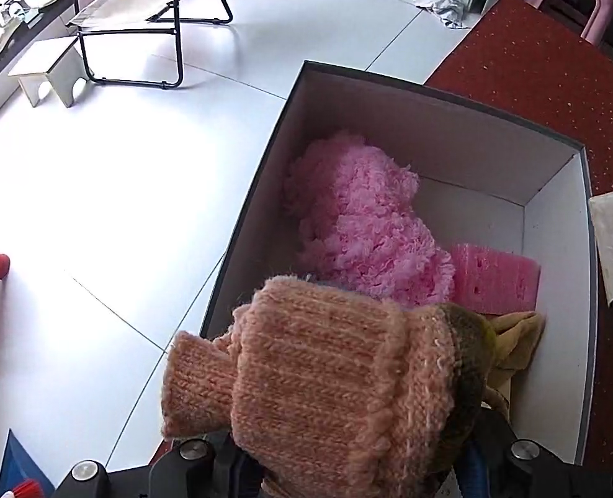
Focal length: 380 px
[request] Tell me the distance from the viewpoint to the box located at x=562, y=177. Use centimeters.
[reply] 23.1 centimeters
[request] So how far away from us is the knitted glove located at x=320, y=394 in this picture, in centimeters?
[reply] 7.1 centimeters
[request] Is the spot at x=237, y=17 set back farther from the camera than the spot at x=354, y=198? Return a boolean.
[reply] True
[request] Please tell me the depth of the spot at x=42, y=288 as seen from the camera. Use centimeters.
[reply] 88.1 centimeters
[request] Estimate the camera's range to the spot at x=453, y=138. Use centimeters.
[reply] 25.0 centimeters
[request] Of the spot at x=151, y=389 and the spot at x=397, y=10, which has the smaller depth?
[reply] The spot at x=151, y=389
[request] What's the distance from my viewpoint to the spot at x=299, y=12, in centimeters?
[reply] 123.6 centimeters
